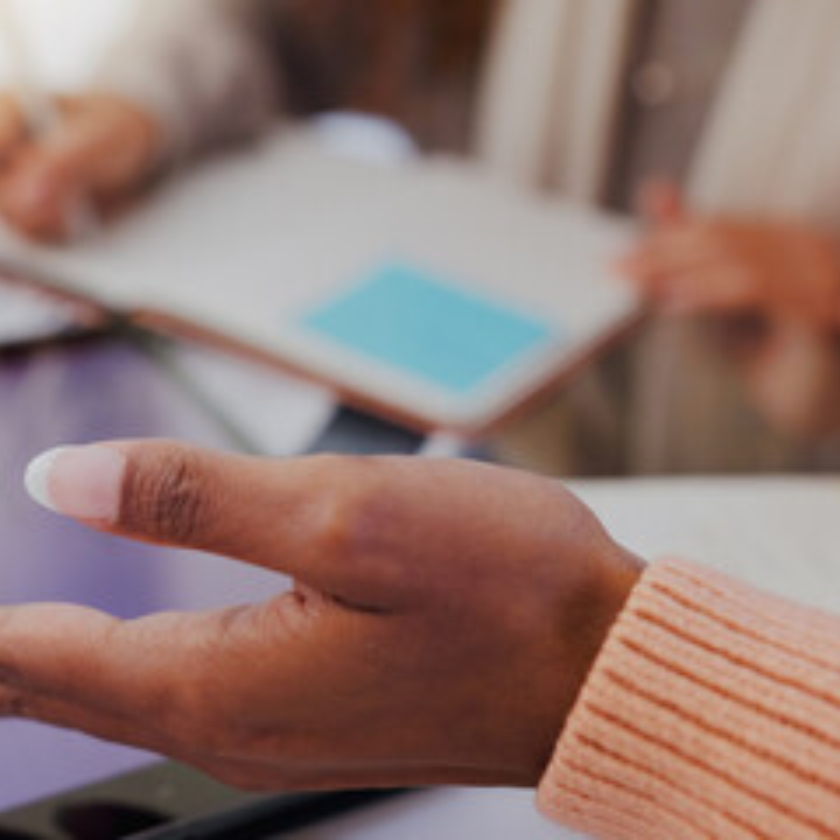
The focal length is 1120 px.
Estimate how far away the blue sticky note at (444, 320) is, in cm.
62.0
